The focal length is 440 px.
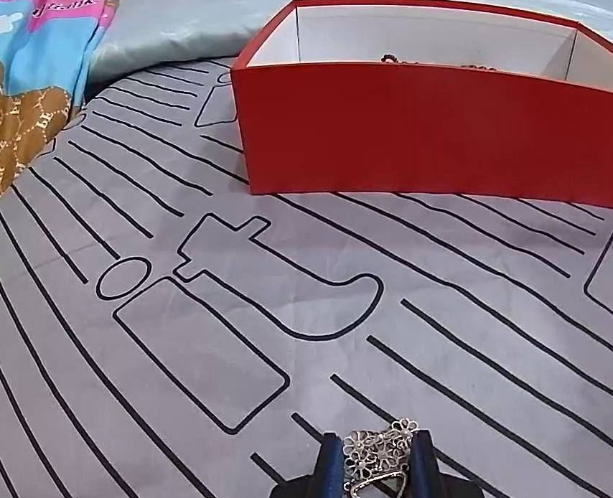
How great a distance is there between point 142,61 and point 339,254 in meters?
0.33

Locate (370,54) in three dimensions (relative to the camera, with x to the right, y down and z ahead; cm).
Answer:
(4.5, -15.7, 32.8)

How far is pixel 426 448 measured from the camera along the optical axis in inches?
3.91

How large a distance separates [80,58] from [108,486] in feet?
1.35

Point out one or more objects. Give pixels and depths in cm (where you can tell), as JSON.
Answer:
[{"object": "red box", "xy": [466, 135], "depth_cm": 18.0}, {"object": "silver flower chain", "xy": [377, 465]}]

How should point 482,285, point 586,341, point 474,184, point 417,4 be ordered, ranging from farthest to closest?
1. point 417,4
2. point 474,184
3. point 482,285
4. point 586,341

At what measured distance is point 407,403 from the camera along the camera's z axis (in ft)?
0.42

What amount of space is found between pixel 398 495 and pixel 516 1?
1.869 feet

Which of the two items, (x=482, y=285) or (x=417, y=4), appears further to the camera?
(x=417, y=4)

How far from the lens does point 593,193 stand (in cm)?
18.8

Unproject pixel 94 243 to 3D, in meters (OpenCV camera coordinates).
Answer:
(-0.106, -0.007, 0.203)

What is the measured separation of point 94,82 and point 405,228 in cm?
37.3

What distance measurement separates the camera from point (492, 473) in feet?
0.35

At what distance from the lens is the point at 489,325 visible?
146 millimetres

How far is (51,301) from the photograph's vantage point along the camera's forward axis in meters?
0.18

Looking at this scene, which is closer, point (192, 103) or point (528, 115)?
point (528, 115)

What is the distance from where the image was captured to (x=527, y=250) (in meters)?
0.17

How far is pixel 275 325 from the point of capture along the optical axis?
0.16 meters
